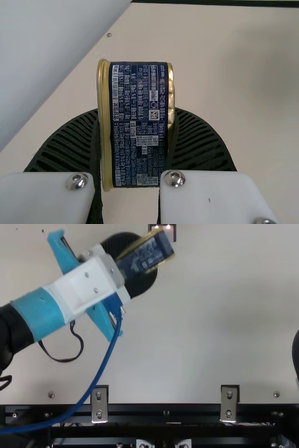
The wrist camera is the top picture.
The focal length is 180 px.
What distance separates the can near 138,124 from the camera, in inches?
4.4 in
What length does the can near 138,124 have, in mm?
80 mm
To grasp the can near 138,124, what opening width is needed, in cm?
4.5 cm
